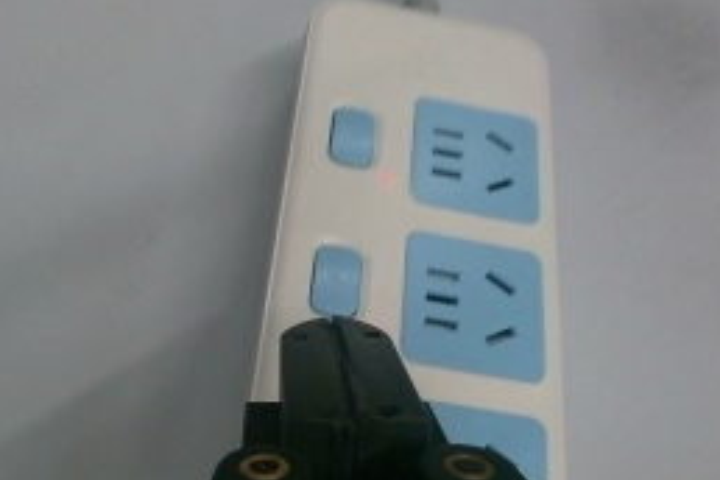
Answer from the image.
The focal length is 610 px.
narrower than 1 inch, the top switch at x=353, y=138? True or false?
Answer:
True
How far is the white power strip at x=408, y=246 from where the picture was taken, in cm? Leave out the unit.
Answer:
14.5
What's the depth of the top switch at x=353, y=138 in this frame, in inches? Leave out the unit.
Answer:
6.1
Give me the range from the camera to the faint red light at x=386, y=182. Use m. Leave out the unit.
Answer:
0.151
